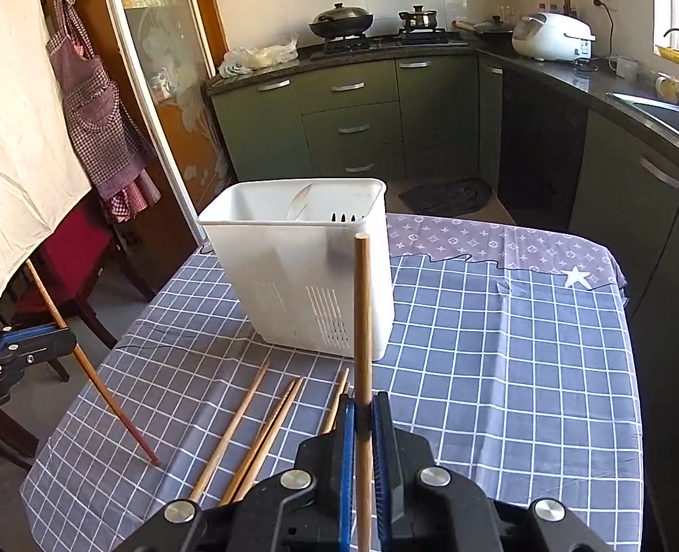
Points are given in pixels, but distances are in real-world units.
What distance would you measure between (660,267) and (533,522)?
880 millimetres

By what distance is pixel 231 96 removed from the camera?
157.6cm

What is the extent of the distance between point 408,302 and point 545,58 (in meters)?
1.341

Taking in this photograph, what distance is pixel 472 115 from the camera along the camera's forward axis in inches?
65.57

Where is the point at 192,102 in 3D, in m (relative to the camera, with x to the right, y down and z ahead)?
(-0.659, -0.789, 1.438)

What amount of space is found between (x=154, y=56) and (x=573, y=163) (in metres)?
1.515

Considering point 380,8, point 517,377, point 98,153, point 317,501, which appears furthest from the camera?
point 380,8

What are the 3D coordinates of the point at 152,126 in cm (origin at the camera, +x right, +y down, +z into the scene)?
(-64.8, -53.2, 109.3)

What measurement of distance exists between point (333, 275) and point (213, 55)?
1.980 metres

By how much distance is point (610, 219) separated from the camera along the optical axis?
0.792 m

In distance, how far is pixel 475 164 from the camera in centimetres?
186.8

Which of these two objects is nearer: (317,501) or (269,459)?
(317,501)

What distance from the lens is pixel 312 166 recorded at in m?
1.873

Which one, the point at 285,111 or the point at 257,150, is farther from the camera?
the point at 257,150

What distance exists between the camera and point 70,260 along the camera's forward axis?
1.111m

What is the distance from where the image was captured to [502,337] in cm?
33.0

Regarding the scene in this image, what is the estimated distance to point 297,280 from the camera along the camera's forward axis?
28.9cm

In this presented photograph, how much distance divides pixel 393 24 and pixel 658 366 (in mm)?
2094

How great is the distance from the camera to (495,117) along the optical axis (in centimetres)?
146.8

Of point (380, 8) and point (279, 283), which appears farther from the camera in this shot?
point (380, 8)

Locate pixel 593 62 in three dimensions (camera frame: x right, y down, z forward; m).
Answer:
(1.026, -0.939, 1.076)

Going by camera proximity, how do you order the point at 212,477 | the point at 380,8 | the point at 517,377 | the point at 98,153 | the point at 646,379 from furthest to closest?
1. the point at 380,8
2. the point at 98,153
3. the point at 646,379
4. the point at 517,377
5. the point at 212,477

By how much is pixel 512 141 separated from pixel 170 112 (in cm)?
138.0
